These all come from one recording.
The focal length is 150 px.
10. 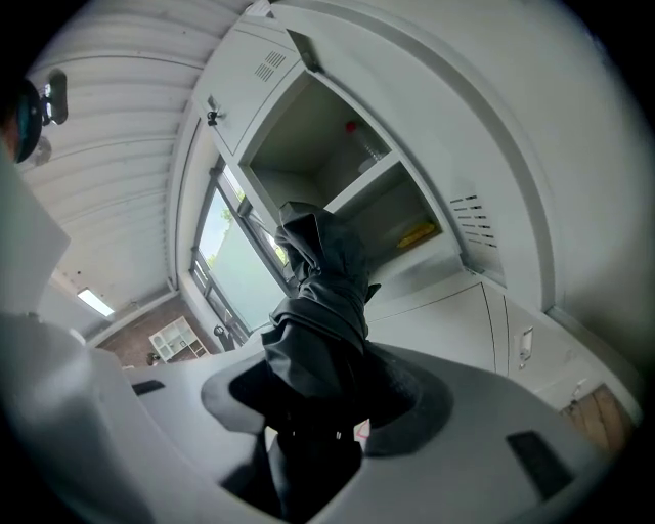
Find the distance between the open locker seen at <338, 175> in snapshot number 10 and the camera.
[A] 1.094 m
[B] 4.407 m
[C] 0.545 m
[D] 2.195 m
C
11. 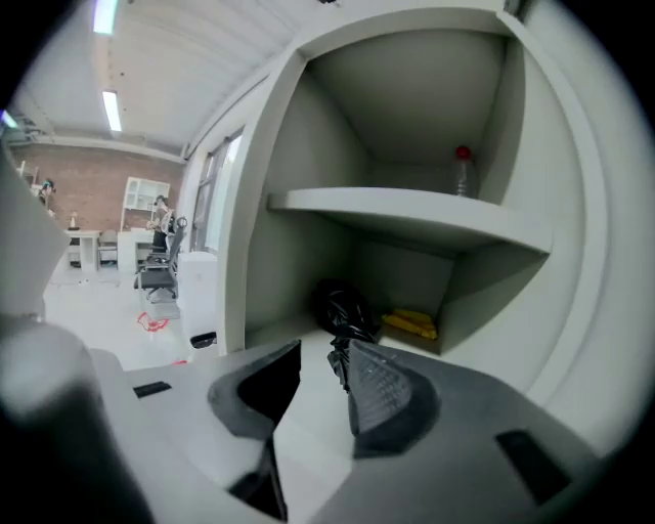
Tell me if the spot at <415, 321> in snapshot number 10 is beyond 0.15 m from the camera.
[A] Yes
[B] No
A
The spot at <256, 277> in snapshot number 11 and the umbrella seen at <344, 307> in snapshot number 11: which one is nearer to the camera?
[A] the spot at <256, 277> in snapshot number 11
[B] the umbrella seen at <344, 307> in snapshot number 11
A
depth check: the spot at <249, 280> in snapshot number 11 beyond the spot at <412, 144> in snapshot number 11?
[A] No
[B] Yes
A
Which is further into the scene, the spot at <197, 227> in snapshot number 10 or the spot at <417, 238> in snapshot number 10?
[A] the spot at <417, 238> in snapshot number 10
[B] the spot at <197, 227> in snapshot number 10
B
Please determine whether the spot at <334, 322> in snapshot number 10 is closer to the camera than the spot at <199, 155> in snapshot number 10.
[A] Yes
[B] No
A
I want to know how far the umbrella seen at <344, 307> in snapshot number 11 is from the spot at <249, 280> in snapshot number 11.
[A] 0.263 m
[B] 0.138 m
B
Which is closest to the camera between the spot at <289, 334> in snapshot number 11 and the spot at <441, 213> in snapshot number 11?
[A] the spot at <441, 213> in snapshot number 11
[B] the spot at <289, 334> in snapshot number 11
A
